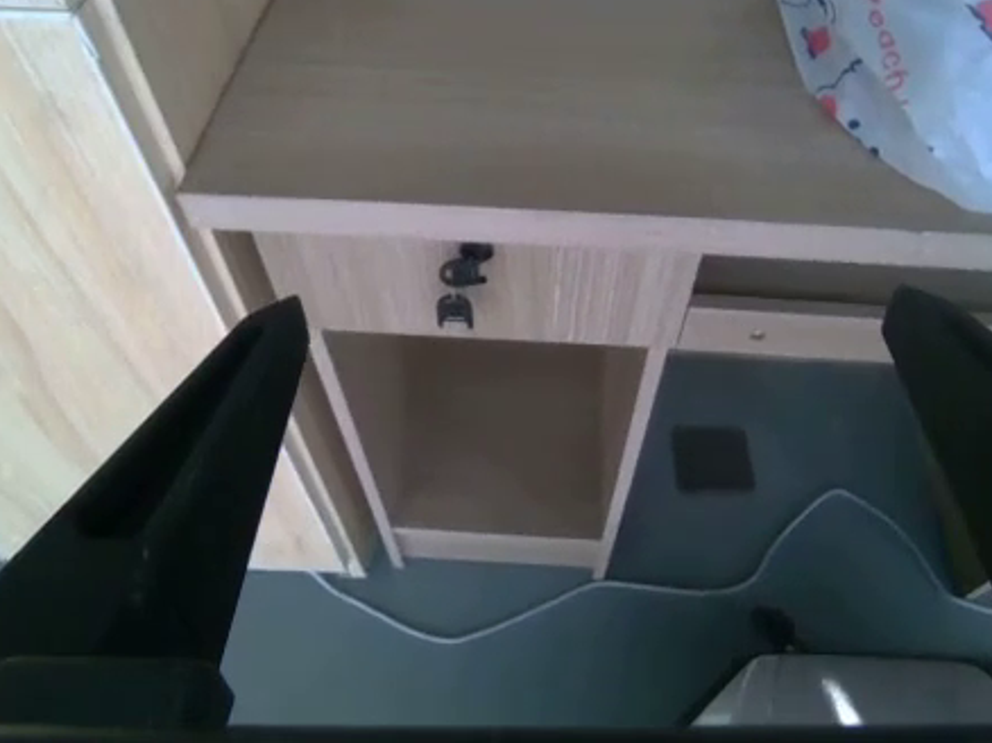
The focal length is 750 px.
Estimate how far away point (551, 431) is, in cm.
102.2
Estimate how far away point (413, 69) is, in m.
0.53
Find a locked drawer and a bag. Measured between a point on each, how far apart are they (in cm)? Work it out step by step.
Locked drawer: at (551, 293), depth ≈ 52.7 cm
Bag: at (959, 64), depth ≈ 42.1 cm
Gap across the image ≈ 25.9 cm
Depth gap = 52.7 - 42.1 = 10.6 cm
Total distance = sqrt(gap across the image^2 + depth gap^2) = sqrt(25.9^2 + 10.6^2) = 28.0 cm
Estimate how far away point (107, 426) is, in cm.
67.0
